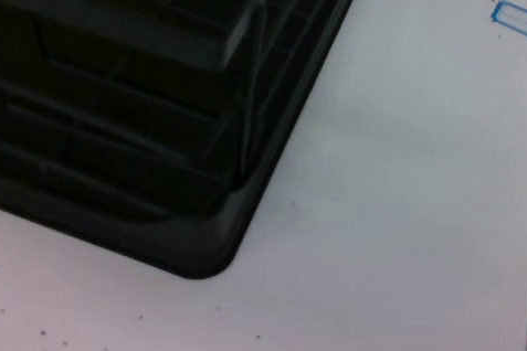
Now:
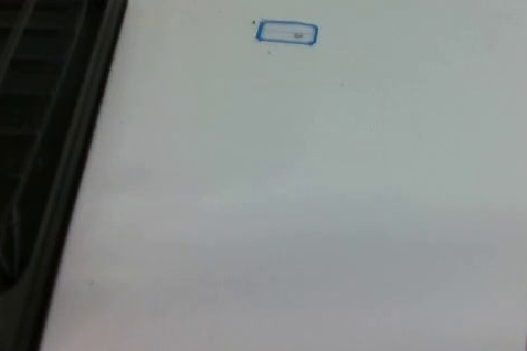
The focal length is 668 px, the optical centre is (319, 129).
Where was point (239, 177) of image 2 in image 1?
[439, 152]
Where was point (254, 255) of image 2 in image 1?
[435, 233]
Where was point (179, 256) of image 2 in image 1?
[370, 207]
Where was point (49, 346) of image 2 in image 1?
[249, 245]
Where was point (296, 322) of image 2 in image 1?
[458, 310]
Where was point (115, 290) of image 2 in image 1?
[311, 217]
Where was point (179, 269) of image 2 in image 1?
[367, 220]
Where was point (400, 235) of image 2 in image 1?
out of view
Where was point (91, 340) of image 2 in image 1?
[283, 254]
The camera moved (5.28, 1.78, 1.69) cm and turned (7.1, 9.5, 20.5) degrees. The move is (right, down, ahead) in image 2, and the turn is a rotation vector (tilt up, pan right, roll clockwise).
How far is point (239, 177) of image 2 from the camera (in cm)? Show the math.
Same point in image 1: (439, 152)
Lens distortion: small
Corrected for the turn = (439, 152) rotated by (-7.1, -9.5, -20.5) degrees = (345, 209)
Disparity in x = 345 − 239 = 106 px
Pixels from centre = 345 − 319 = 26 px
Depth = (focal length × move right − pixels from centre × move ahead) / disparity = (668 × 5.28 − 26 × 1.69) / 106 = (3527.04 − 43.94) / 106 = 3483.1 / 106 = 32.9 cm
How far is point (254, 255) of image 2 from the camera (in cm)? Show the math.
Same point in image 1: (435, 233)
Lens distortion: small
Corrected for the turn = (435, 233) rotated by (-7.1, -9.5, -20.5) degrees = (370, 287)
Disparity in x = 370 − 254 = 116 px
Pixels from centre = 370 − 319 = 51 px
Depth = (focal length × move right − pixels from centre × move ahead) / disparity = (668 × 5.28 − 51 × 1.69) / 116 = (3527.04 − 86.19) / 116 = 3440.85 / 116 = 29.7 cm
